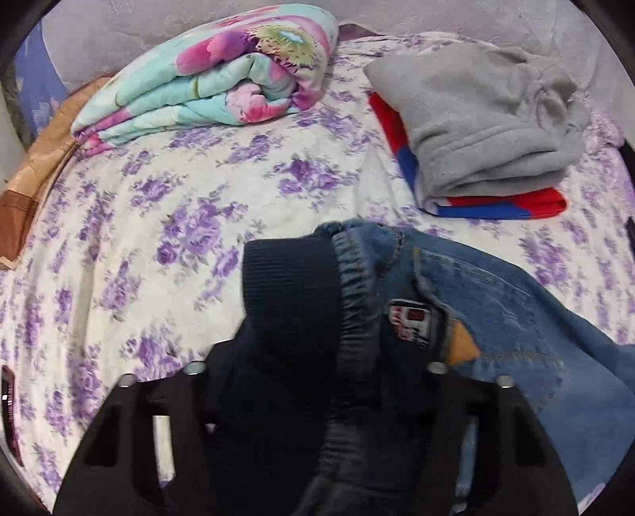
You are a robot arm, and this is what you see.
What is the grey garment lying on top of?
The grey garment is lying on top of a red and blue cloth.
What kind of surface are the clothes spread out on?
They are on a white sheet with a purple flower pattern.
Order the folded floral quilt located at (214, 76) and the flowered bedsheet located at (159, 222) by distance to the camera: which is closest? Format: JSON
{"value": "flowered bedsheet"}
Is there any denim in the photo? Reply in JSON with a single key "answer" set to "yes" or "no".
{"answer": "yes"}
